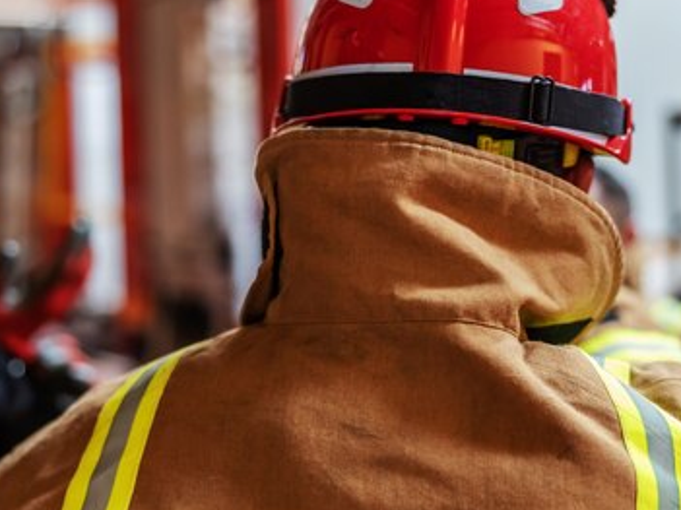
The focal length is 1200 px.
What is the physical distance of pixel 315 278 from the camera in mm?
1115

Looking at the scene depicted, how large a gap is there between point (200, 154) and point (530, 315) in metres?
5.04

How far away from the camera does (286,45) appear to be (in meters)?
5.74

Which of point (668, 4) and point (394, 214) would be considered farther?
point (668, 4)

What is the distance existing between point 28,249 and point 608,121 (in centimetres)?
717

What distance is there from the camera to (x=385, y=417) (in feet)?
3.50

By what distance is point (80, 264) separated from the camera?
7.51ft

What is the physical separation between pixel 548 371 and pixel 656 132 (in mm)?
6195

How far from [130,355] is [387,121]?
21.2ft

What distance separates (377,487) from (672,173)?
4.99m

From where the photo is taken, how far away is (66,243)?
2283 mm

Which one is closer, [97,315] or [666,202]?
[666,202]

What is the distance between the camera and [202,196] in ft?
19.7

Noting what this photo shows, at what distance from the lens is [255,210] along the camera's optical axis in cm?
590

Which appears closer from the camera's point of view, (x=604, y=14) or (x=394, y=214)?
(x=394, y=214)

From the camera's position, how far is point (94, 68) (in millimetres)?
10009

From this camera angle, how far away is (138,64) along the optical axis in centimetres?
711

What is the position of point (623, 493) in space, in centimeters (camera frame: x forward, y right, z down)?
(104, 24, 20)

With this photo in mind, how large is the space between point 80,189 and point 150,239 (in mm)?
2835

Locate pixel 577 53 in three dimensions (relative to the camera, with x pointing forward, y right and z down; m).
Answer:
(1.28, 0.25, -0.22)

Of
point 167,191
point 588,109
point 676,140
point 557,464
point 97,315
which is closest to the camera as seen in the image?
point 557,464

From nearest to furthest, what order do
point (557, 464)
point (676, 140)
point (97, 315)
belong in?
1. point (557, 464)
2. point (676, 140)
3. point (97, 315)

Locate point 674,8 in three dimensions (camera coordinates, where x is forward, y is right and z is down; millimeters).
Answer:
(6970, 1946, -1437)
